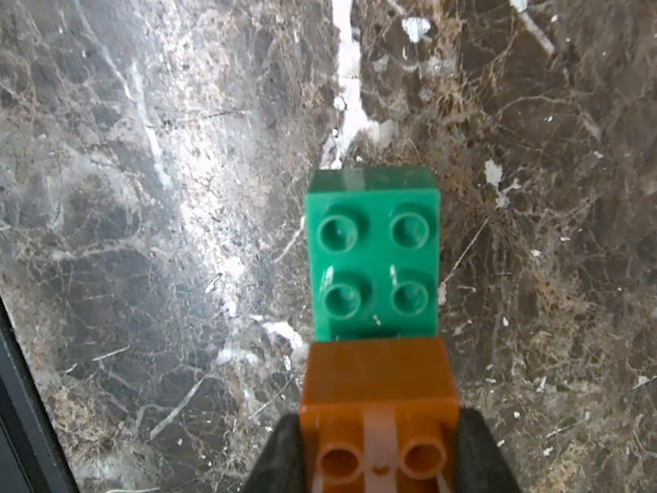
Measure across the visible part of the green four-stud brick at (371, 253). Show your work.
Actual size ≈ 3.0 cm
Edges: (309, 256), (439, 251)
Size in pixels = √((439 - 309)² + (256 - 251)²) = 130 px
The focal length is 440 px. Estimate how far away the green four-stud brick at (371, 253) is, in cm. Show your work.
Distance from the camera = focal length · actual size / size in pixels = 440 · 3.0 / 130 = 10.2 cm
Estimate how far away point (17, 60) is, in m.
0.162
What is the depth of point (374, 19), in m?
0.162
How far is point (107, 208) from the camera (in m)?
0.179
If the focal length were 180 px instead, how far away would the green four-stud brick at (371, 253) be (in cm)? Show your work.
Distance from the camera = focal length · actual size / size in pixels = 180 · 3.0 / 130 = 4.2 cm
